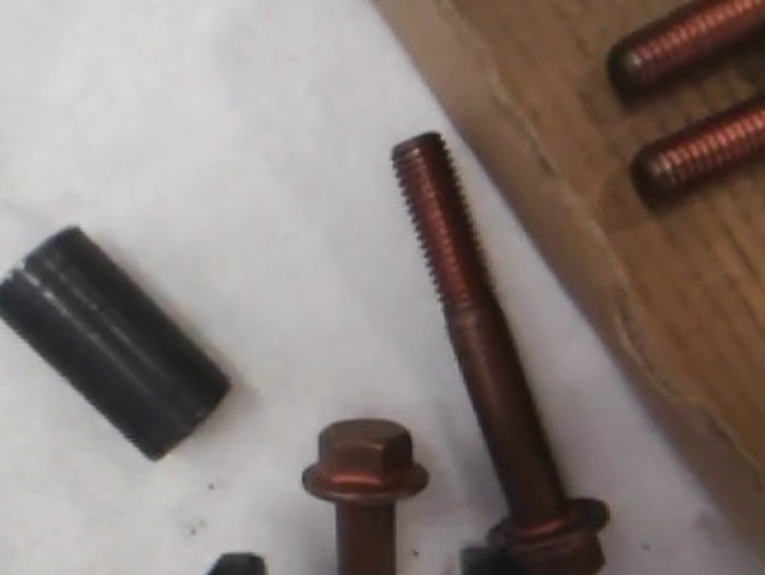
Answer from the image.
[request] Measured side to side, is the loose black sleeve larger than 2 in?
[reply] Nope.
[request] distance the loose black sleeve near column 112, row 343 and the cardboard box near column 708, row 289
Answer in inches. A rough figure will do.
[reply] 4 in.
